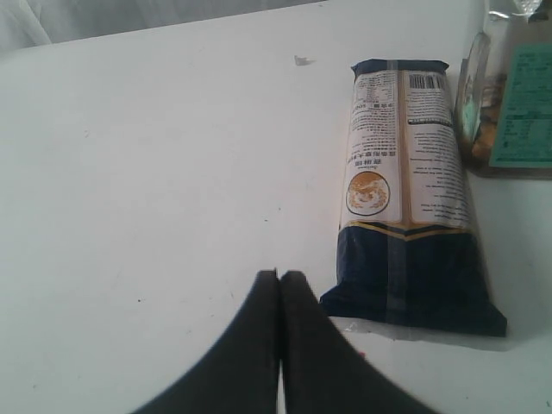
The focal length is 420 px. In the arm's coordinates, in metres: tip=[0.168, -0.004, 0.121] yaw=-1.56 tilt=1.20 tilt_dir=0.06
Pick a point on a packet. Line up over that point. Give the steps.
Packet: pixel (405, 191)
Spot straight below the gripper: below the image
Error right in the image ≈ 0.075 m
Error up in the image ≈ 0.141 m
Image right, in the arm's axes = (cos(yaw), sin(yaw)) = (cos(-1.56), sin(-1.56)) = (0.011, -1.000)
Image up, in the arm's axes = (-sin(yaw), cos(yaw)) = (1.000, 0.011)
Move = error right × image right + error up × image up = 0.075 × (0.011, -1.000) + 0.141 × (1.000, 0.011) = (0.142, -0.073) m
Target = tip + move = (0.168, -0.004) + (0.142, -0.073) = (0.310, -0.077) m
Length of the move = √(0.142² + (-0.073)²) = 0.160 m
Lined up before moving (within 0.02 m)? 0.160 ≥ 0.02, so no
